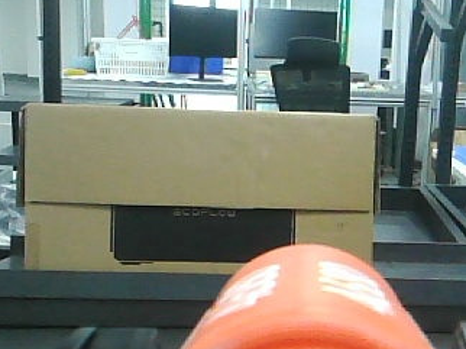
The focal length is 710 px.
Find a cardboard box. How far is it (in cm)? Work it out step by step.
Position in the image: (132, 188)
Edge pixels: (24, 186), (375, 193)
Size in the image = sqrt((375 - 24)^2 + (193 - 186)^2) = 351 px
Real size ≈ 45.0 cm
Distance from the camera = focal length * real size / size in the image = 710 * 45.0 / 351 = 91.0 cm
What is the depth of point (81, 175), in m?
0.911
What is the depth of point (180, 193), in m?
0.922
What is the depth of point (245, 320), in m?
0.088
